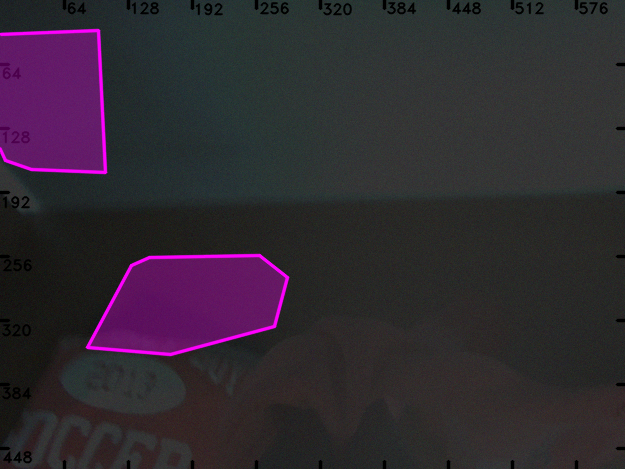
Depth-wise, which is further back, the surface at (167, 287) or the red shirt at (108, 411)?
The surface at (167, 287)
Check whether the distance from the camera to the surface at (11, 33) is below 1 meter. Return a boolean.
True
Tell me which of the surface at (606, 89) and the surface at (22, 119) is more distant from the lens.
The surface at (22, 119)
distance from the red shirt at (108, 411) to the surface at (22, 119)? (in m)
Around 0.470 meters
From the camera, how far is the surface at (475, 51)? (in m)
Around 0.544 meters
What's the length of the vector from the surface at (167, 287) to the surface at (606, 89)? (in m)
Around 0.727 meters
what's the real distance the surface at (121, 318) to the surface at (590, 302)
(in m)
Around 0.706 meters
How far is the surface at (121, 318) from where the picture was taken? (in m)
Around 0.651 meters
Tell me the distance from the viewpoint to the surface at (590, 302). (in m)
Around 0.606 meters
